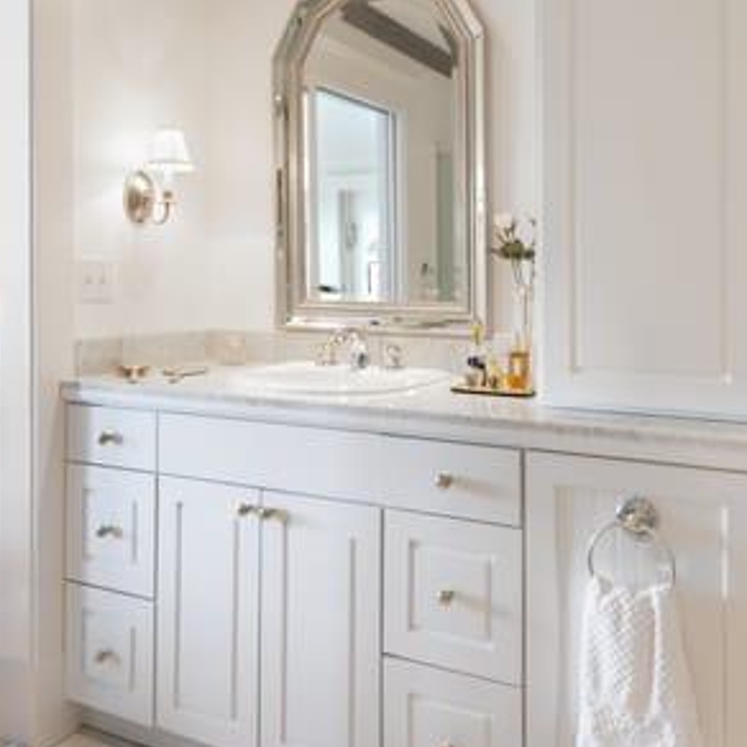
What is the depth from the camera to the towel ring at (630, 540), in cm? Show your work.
Edge pixels: (584, 555), (673, 555)
Physical size across the view ~ 16.5 cm
Size in the image = 673 - 584 = 89 px
Focal length ~ 850 px
Distance = focal length * physical size / size in the image = 850 * 16.5 / 89 = 157.6 cm
